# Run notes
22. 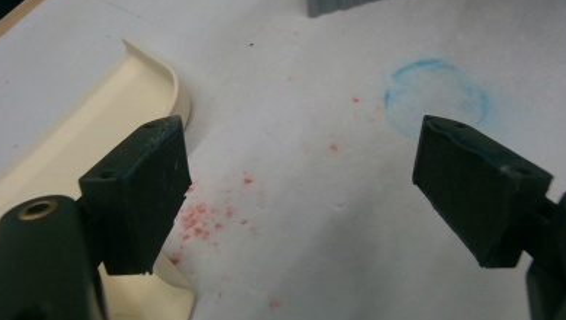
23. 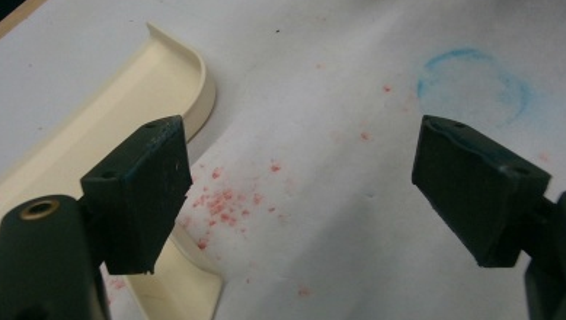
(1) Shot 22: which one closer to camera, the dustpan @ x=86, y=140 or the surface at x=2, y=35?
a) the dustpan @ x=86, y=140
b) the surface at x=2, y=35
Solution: a)
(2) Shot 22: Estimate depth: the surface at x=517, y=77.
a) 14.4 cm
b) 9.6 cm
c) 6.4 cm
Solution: a)
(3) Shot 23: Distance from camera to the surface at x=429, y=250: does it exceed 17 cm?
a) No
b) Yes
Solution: a)
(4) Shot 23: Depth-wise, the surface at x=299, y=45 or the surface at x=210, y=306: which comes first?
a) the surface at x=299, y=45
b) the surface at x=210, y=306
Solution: b)
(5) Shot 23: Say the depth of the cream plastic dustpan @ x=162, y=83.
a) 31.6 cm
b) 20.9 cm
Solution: b)
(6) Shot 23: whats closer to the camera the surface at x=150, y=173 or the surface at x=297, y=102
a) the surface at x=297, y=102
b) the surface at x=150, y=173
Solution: b)
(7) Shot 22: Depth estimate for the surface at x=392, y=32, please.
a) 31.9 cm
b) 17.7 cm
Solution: b)
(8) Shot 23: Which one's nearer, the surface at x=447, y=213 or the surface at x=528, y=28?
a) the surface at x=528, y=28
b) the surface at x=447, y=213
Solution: b)
